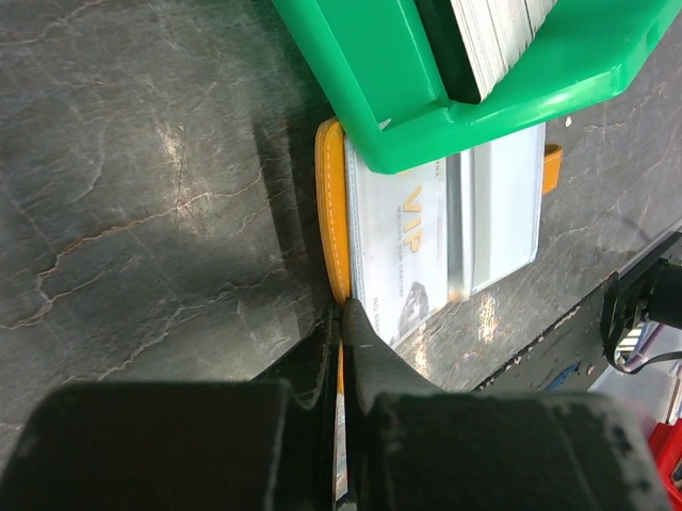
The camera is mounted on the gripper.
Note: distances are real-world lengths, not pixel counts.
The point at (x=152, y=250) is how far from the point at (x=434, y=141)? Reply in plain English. It comes to 84 mm.
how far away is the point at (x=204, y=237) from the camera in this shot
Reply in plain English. The depth is 125 mm.
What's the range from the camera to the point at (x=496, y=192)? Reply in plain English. That's 176 mm.
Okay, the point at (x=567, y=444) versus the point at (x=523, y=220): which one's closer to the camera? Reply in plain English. The point at (x=567, y=444) is in front.
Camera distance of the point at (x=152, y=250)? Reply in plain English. Its depth is about 117 mm.
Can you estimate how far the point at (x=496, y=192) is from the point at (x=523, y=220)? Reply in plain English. Straight line: 35 mm.
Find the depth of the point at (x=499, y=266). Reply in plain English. That's 196 mm.
